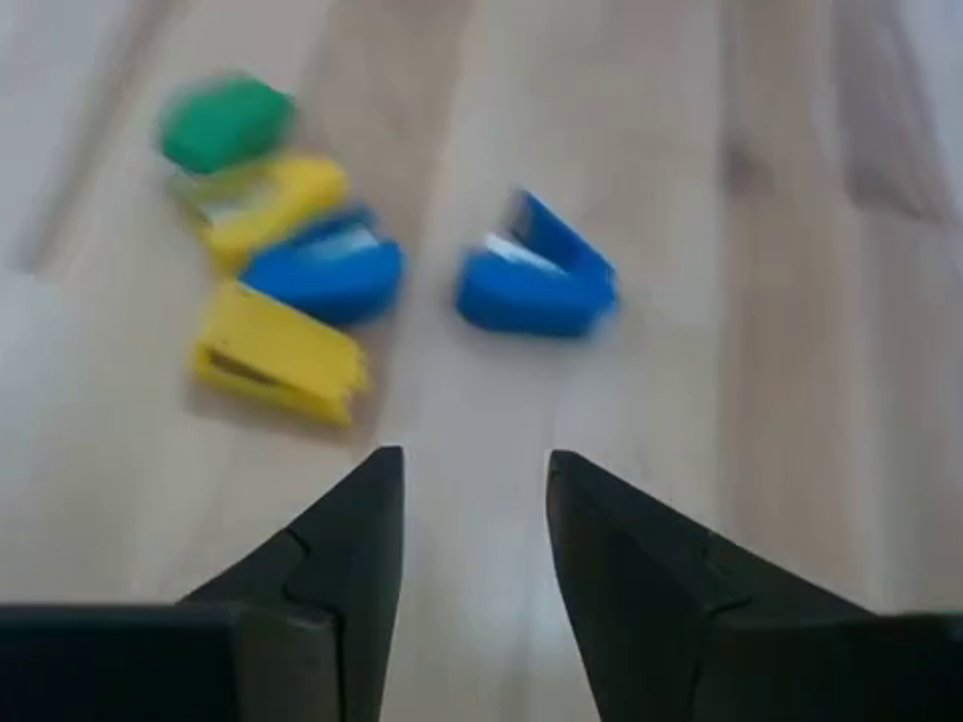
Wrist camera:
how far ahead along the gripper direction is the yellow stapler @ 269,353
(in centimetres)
4.1 cm ahead.
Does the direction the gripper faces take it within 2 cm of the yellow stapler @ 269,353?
No.
